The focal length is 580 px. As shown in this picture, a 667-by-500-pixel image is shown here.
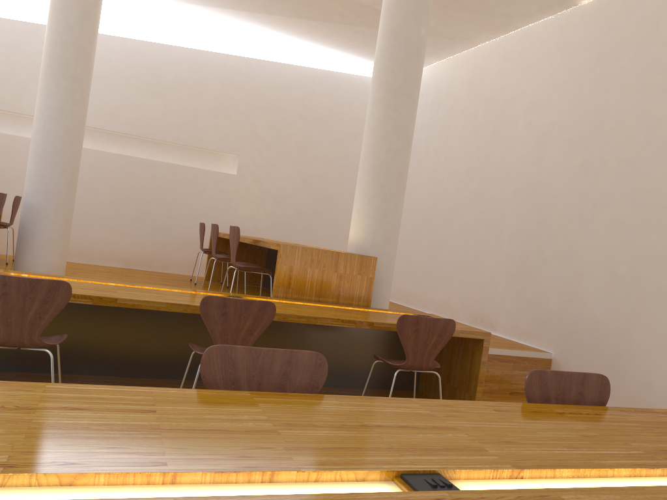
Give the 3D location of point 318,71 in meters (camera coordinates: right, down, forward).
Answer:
(-0.21, -2.43, 7.89)

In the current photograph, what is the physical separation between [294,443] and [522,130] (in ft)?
17.0

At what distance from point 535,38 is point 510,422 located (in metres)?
5.08

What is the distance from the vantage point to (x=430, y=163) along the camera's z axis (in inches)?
290

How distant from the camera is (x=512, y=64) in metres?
6.03

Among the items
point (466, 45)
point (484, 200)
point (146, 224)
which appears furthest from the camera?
point (146, 224)

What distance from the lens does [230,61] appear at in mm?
7466

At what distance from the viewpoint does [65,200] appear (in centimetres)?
520

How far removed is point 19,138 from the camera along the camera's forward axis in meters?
6.67

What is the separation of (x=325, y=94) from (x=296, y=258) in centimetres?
442

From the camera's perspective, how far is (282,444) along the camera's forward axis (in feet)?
3.94

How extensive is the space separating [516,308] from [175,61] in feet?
16.5

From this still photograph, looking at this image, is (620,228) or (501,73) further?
(501,73)

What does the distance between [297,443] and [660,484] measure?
869mm

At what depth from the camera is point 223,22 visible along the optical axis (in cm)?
727

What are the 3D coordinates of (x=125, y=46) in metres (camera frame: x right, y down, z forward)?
(-2.52, -2.47, 7.01)

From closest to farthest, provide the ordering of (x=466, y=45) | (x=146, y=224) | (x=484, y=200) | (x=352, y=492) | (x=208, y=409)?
(x=352, y=492) → (x=208, y=409) → (x=484, y=200) → (x=466, y=45) → (x=146, y=224)

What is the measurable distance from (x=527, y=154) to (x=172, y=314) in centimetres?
373

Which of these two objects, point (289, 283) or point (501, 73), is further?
point (501, 73)

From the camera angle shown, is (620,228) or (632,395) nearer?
(632,395)

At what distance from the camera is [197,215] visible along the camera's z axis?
24.4ft

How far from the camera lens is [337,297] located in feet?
13.9

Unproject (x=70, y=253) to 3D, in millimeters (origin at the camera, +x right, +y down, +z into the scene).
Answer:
(-3153, 43, 6929)
